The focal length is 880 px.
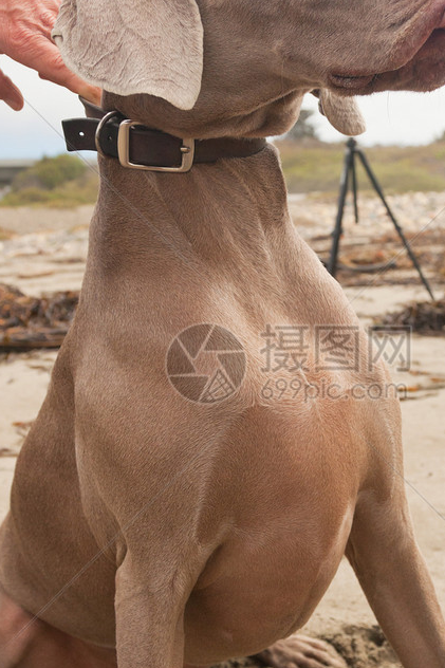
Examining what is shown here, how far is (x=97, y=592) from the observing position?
73.4 inches

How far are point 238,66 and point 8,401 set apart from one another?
3.70 meters

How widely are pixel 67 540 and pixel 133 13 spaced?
3.52 ft

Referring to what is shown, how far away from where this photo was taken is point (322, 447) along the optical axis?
5.00 feet

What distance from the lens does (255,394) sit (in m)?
1.51

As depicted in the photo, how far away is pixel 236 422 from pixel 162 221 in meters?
0.40

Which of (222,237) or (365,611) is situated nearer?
(222,237)

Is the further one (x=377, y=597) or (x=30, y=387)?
(x=30, y=387)

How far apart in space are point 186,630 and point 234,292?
67cm

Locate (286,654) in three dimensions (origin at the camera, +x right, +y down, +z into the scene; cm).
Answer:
(17, 85, 229)

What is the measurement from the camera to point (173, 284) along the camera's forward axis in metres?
1.58

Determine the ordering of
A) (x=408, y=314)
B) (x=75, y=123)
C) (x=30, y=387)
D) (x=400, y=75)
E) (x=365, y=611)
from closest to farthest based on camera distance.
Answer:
(x=400, y=75) → (x=75, y=123) → (x=365, y=611) → (x=30, y=387) → (x=408, y=314)

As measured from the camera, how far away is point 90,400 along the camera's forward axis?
5.26 feet

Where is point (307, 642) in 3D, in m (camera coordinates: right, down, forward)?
(0.23, 0.83, 2.33)

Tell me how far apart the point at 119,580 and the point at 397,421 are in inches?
23.9

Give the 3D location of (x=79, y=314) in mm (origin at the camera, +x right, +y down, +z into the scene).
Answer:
(-277, -38, 1759)

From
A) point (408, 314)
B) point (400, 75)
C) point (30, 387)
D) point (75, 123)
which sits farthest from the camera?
point (408, 314)

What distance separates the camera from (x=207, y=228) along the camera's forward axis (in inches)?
63.8

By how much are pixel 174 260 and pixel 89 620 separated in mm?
871

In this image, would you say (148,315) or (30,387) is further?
(30,387)

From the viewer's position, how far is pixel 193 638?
5.70ft

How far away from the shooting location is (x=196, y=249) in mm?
1605

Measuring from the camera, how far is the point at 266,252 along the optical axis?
1684mm
